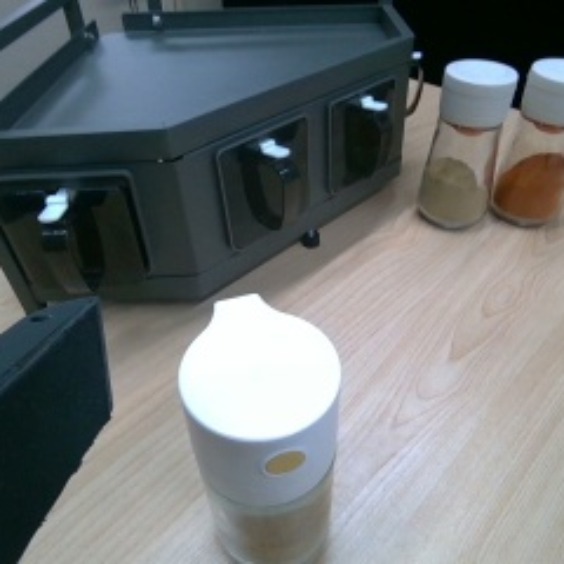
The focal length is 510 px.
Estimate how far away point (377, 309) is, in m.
0.425
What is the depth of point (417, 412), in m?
0.343
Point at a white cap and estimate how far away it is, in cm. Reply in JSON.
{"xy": [259, 370], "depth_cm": 22.9}
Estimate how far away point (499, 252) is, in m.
0.498
